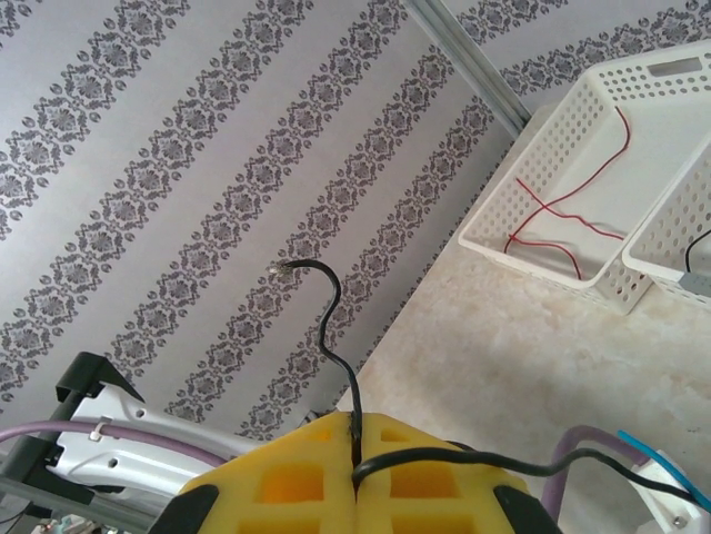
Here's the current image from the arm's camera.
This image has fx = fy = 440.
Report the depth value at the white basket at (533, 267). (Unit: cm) 50.7 centimeters.
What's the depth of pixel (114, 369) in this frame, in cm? 34.2 centimeters.
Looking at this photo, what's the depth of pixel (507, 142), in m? 0.924 meters.
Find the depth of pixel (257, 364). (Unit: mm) 794 millimeters.
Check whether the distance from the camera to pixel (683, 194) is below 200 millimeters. No.
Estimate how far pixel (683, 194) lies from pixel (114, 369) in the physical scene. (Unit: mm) 544 millimeters.
